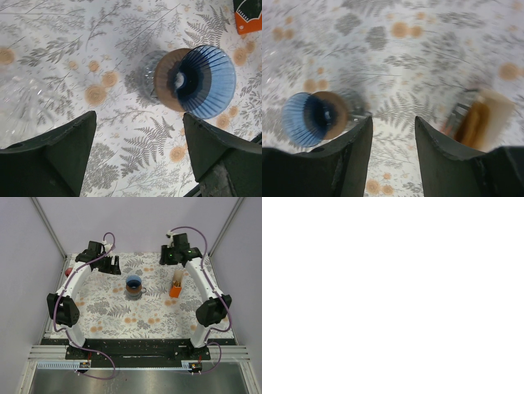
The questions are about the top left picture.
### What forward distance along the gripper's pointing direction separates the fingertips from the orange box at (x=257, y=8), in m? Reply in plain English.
The orange box at (x=257, y=8) lies ahead of the gripper tips, along the gripper axis, by 0.289m.

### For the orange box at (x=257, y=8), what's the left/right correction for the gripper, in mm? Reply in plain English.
Lining my fingers up with the orange box at (x=257, y=8) takes a sideways move of 246mm right.

